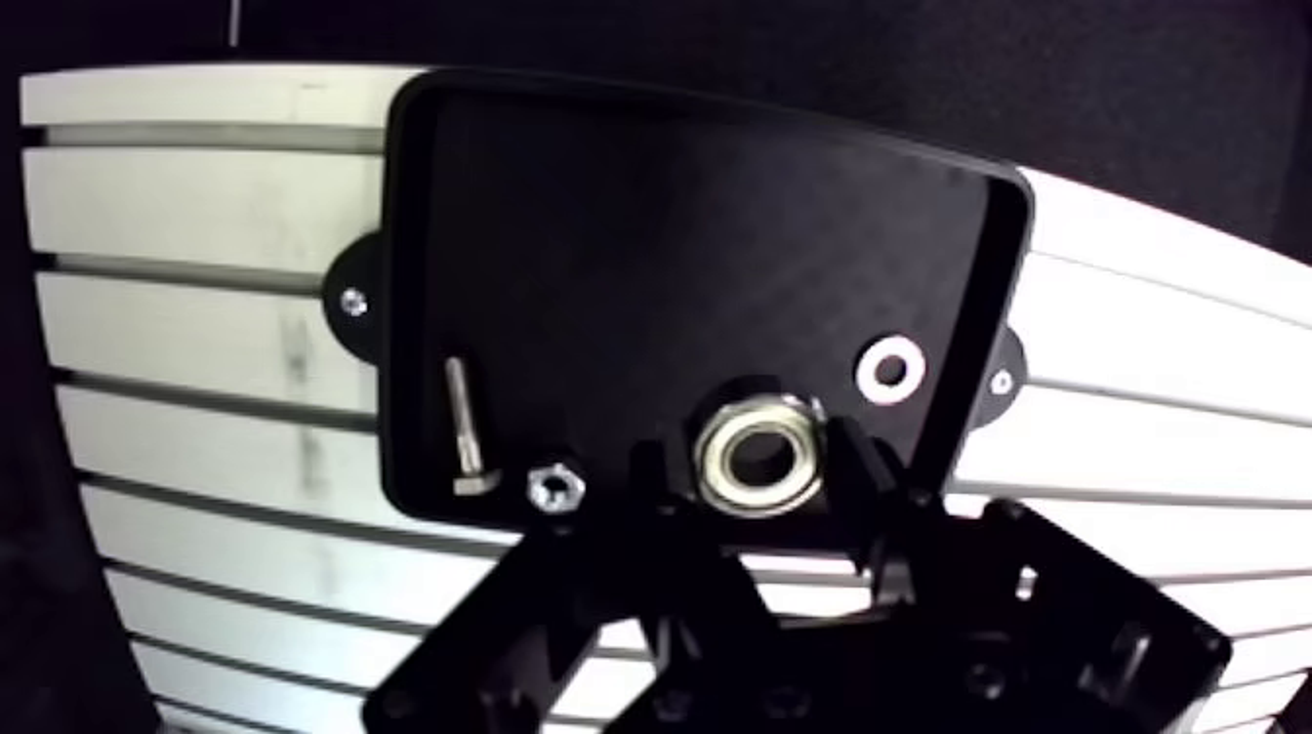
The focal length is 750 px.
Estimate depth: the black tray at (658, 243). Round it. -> 23 cm
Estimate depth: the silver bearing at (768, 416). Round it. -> 17 cm
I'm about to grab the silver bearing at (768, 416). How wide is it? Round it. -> 3 cm
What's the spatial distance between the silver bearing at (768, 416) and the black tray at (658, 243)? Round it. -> 8 cm
